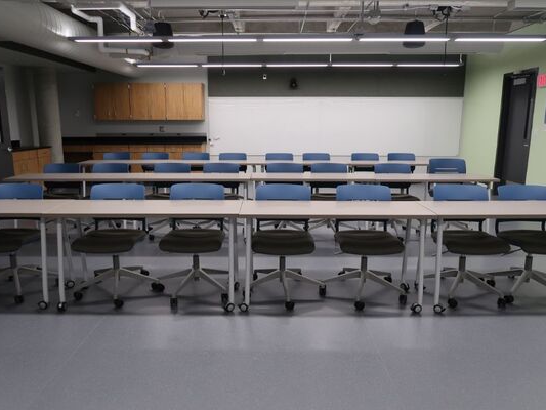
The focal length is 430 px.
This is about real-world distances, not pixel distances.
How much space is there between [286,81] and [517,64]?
478 centimetres

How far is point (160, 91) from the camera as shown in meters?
10.3

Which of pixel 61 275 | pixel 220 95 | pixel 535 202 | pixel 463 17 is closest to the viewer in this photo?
pixel 61 275

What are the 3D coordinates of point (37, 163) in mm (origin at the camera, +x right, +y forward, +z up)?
(-5024, 9036, 885)

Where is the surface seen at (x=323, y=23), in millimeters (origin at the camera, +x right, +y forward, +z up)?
(981, 8431, 3562)

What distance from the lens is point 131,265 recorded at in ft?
14.7

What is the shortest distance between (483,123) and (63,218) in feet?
29.0

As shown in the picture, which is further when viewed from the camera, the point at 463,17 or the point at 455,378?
the point at 463,17

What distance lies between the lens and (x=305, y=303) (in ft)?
11.9

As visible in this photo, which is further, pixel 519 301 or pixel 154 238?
pixel 154 238

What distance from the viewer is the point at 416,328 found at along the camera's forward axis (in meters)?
3.21

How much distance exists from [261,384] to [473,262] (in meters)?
3.18

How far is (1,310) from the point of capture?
11.2 feet

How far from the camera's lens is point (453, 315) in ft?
11.3

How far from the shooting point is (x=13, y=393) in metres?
2.36

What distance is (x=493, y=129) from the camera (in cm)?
900

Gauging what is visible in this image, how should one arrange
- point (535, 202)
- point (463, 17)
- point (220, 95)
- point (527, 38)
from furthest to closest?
point (220, 95) > point (463, 17) > point (527, 38) > point (535, 202)

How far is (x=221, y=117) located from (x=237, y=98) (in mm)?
581

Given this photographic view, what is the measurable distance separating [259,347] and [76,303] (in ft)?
5.54

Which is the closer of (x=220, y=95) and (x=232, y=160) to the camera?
(x=232, y=160)

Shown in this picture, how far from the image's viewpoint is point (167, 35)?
572 centimetres

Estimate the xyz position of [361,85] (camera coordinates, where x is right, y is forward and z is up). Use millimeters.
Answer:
(2098, 10285, 2847)

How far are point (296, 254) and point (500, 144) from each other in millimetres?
7055
